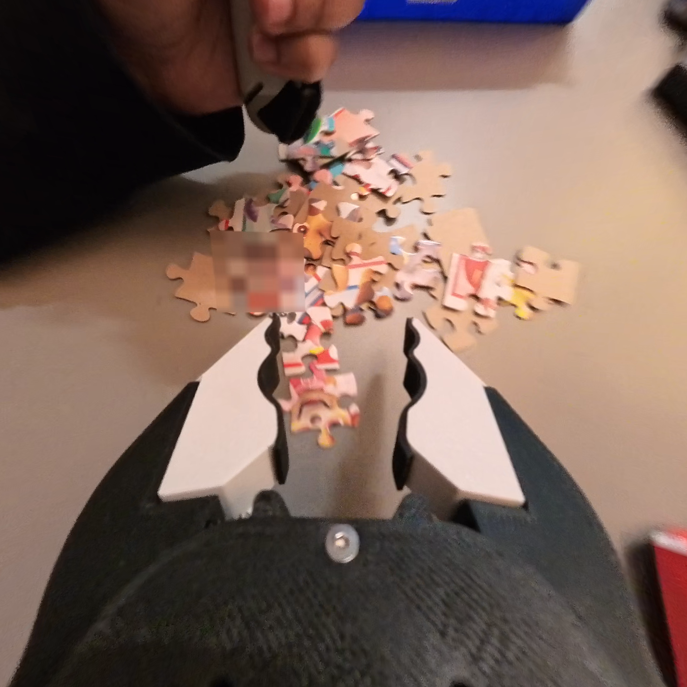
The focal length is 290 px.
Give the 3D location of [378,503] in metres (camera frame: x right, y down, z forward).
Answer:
(0.020, 0.092, 0.166)

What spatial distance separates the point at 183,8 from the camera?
0.106 meters

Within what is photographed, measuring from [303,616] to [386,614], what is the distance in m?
0.012

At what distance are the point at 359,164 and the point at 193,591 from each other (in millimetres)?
237

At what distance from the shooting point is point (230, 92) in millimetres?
141

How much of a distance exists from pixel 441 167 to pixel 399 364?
15.1 cm

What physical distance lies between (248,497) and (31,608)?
0.603ft

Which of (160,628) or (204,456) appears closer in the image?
(160,628)

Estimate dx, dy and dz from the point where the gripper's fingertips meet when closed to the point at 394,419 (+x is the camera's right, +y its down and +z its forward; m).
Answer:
(0.031, 0.061, 0.024)

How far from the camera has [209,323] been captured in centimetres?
18.1

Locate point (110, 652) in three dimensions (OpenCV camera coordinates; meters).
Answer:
(-0.031, 0.042, 0.039)

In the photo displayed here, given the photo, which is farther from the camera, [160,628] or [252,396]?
[252,396]

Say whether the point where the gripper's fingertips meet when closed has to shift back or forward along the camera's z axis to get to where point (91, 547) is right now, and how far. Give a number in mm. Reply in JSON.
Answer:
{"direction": "back", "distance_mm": 100}

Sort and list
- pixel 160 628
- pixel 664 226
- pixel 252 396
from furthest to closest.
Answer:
pixel 664 226, pixel 252 396, pixel 160 628

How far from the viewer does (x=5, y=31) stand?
0.102 m

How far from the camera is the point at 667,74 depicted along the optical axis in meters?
0.229

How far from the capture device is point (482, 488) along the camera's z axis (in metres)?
0.062

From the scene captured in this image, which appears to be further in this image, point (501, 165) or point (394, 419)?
point (501, 165)

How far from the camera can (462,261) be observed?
0.647 feet

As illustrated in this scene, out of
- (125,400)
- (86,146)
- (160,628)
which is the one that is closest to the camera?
(160,628)

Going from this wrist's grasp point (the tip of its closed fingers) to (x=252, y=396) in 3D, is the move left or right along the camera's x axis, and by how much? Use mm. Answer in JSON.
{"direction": "left", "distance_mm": 27}

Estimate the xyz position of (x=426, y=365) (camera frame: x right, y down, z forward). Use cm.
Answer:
(2.8, 0.8, 9.8)

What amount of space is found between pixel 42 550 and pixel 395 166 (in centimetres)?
31.3

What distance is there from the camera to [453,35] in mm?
242

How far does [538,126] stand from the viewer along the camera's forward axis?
8.99 inches

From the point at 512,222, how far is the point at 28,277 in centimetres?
32.4

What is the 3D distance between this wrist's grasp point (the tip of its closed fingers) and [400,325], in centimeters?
5.2
